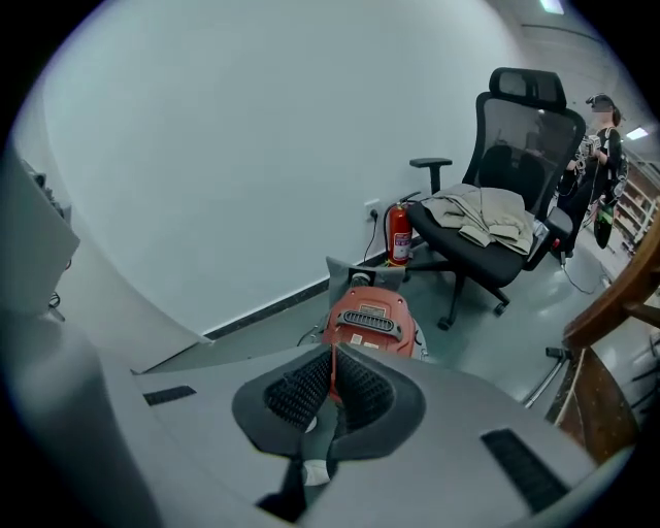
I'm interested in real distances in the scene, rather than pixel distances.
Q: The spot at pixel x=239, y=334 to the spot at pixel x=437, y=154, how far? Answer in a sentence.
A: They're about 165.2 centimeters apart.
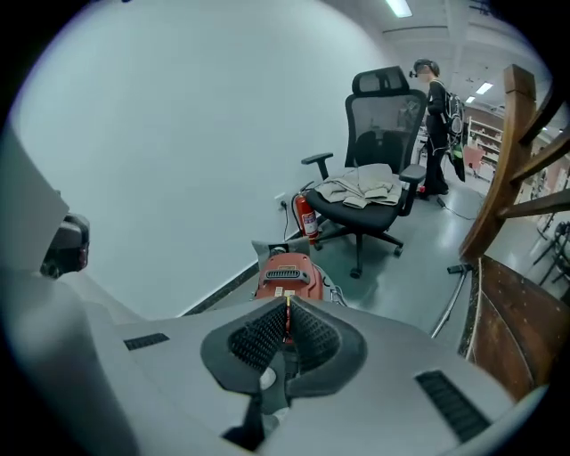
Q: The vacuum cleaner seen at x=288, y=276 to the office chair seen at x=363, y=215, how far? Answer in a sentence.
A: They're about 45.9 centimeters apart.
